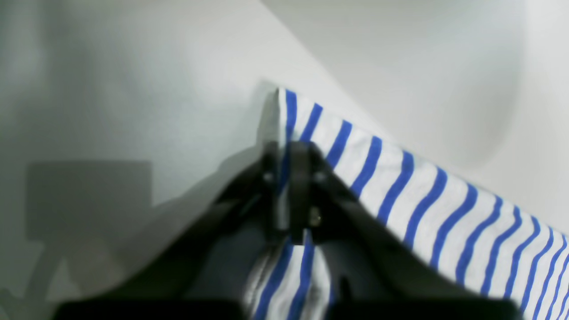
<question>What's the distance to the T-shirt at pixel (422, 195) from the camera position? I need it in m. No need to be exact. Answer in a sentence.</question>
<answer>It's roughly 0.14 m from the lens.</answer>
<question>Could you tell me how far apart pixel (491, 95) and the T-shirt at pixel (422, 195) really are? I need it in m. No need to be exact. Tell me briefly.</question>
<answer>approx 0.07 m</answer>
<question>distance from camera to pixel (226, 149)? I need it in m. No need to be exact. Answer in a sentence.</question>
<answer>The depth is 0.11 m.</answer>
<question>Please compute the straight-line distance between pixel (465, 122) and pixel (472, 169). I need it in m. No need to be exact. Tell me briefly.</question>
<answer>Close to 0.03 m.</answer>
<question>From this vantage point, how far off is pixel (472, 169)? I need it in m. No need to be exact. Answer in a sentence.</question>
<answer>It's roughly 0.14 m from the lens.</answer>
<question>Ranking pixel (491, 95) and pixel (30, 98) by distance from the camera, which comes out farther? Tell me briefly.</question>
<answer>Pixel (491, 95).</answer>
